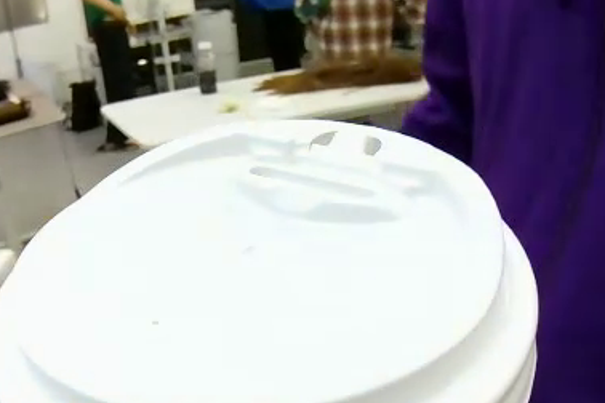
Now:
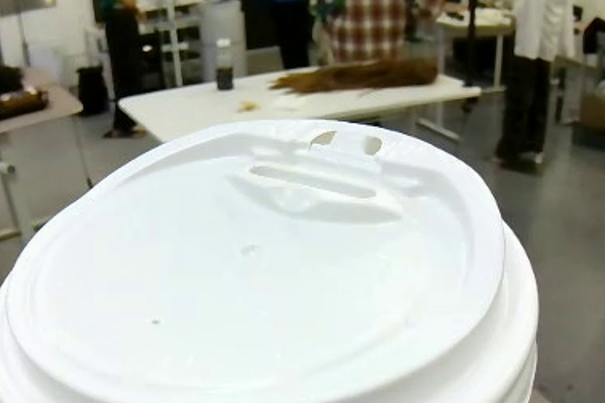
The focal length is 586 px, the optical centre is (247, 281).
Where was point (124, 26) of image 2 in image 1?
[114, 39]
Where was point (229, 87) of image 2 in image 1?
[213, 90]
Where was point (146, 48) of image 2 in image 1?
[141, 63]
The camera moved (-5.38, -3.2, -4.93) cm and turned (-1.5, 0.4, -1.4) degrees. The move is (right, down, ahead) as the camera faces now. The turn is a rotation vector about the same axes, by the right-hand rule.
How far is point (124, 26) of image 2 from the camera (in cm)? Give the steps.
Same point in image 1: (114, 39)
Lens distortion: too large to triangulate
Estimated depth ~ 394.3 cm
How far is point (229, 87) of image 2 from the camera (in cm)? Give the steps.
Same point in image 1: (213, 90)
Lens distortion: too large to triangulate
Estimated depth ~ 197.8 cm
